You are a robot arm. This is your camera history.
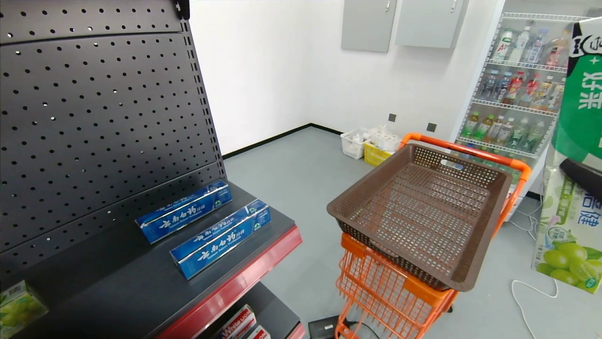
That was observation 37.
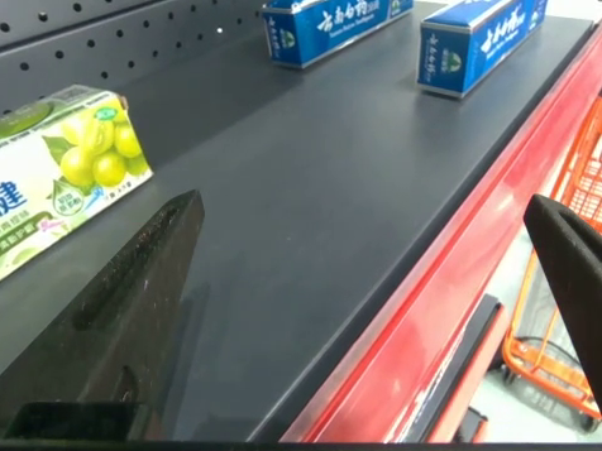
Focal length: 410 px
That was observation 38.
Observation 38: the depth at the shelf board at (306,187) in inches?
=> 8.6
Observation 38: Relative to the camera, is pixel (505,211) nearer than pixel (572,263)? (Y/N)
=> N
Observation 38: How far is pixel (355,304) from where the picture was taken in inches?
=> 6.3
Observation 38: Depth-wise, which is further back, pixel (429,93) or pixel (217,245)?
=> pixel (429,93)
